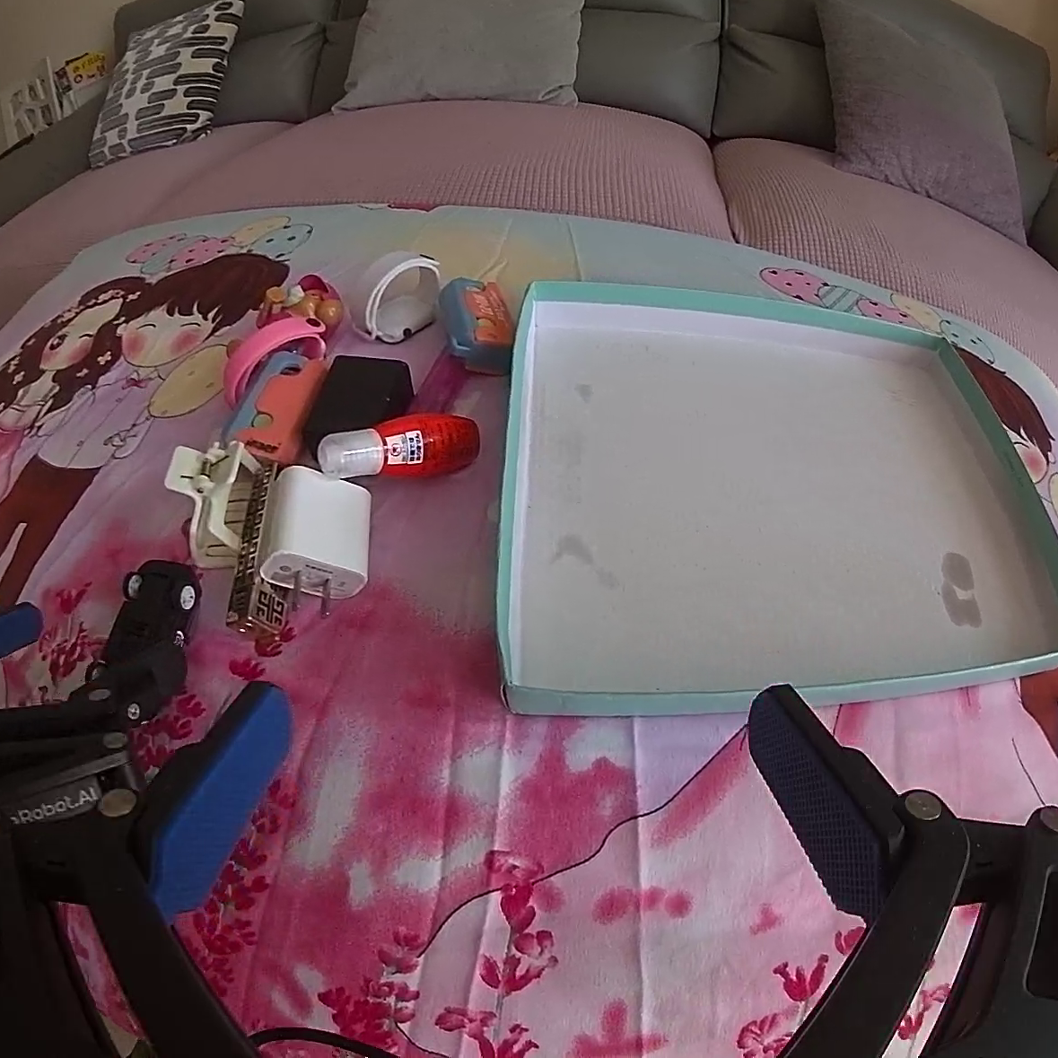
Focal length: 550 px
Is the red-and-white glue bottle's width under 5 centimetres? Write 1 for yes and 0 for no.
1
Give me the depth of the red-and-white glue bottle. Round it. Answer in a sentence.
Along the camera's viewing axis, the red-and-white glue bottle is 23 centimetres out.
